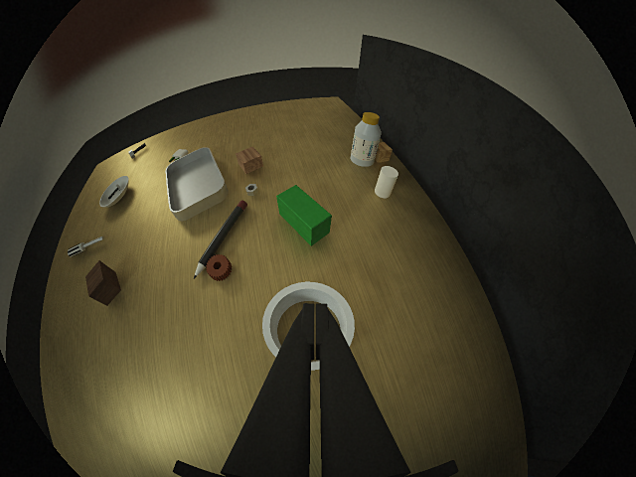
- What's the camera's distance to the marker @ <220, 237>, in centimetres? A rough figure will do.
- 28 cm.
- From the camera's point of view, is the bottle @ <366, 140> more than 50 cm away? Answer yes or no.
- No.
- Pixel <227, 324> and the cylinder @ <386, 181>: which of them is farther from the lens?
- The cylinder @ <386, 181>.
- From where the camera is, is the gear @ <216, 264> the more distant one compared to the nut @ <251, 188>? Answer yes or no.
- No.
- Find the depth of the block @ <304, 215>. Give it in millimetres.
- 271 mm.
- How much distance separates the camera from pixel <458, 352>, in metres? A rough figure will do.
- 0.21 m.
